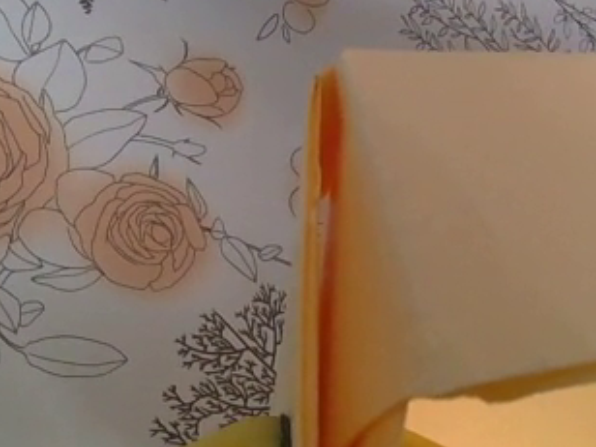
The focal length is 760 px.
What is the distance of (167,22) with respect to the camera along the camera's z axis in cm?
18.4

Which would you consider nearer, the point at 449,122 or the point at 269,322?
the point at 449,122

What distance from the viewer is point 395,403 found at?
52 mm

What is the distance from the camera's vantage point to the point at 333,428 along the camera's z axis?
2.54 inches

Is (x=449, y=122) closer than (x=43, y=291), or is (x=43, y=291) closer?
(x=449, y=122)

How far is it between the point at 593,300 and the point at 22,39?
0.151 meters

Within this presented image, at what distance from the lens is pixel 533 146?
0.062 metres

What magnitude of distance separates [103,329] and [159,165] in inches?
1.56

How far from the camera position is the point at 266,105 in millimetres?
189

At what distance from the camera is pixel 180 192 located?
0.572 ft

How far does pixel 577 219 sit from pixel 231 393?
122 millimetres

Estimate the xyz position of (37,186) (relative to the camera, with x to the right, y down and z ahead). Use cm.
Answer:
(-5.6, -0.8, 16.2)

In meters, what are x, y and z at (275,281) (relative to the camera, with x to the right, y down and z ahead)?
(-0.005, 0.013, 0.178)

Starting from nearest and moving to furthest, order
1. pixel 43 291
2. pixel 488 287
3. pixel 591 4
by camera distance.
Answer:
pixel 488 287 → pixel 43 291 → pixel 591 4

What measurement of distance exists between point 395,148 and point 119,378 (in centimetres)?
11.3

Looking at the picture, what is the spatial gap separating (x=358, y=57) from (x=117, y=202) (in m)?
0.108

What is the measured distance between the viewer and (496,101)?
0.066 m

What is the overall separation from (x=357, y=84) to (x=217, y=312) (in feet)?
0.359

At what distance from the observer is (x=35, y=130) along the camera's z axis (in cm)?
16.5

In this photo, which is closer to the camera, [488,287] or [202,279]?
[488,287]

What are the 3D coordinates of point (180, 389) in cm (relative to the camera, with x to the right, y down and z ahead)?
(-2.5, 3.5, 16.3)

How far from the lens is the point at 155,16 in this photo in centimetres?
18.4

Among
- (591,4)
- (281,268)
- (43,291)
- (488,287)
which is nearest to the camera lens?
(488,287)
